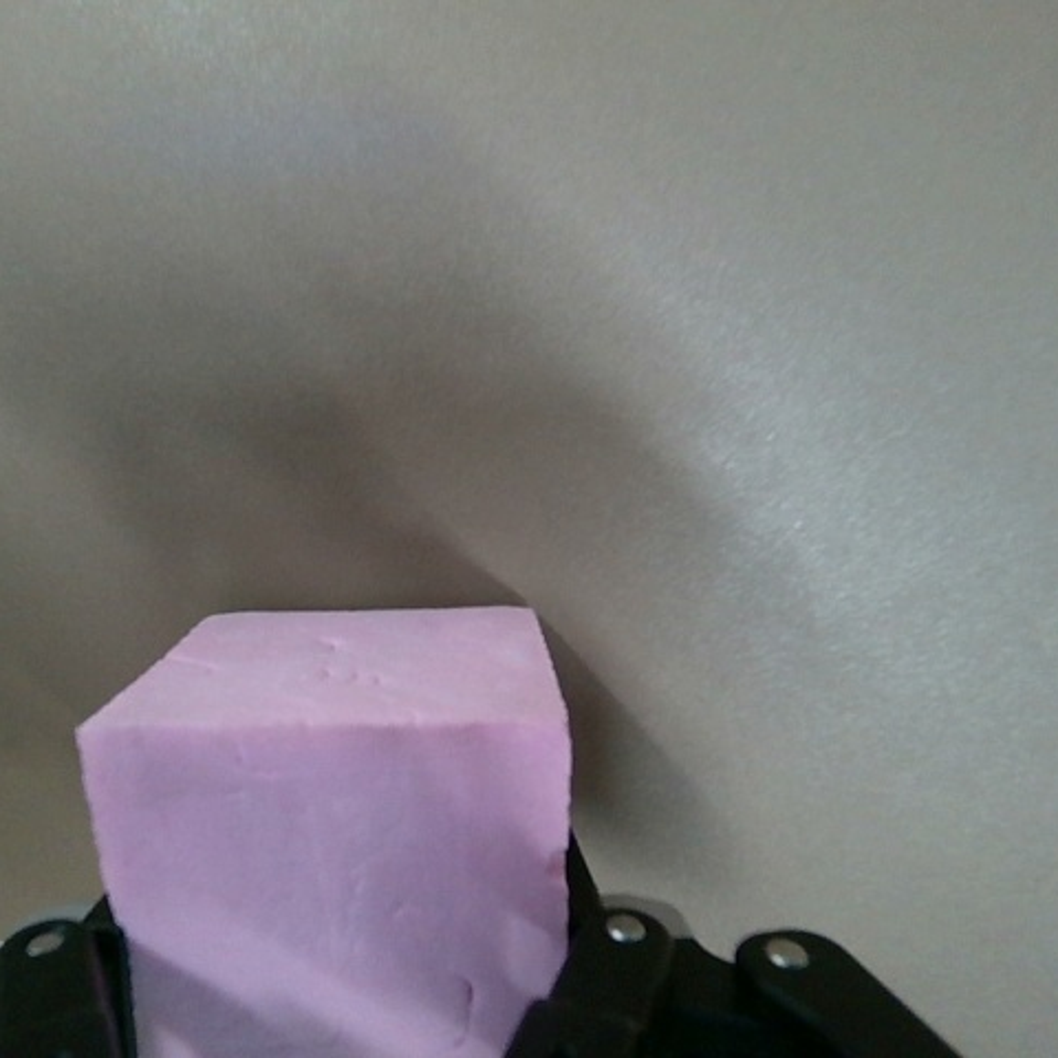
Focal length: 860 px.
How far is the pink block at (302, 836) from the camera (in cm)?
11.2
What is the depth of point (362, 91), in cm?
15.7
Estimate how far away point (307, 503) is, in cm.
16.9
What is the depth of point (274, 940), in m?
0.111
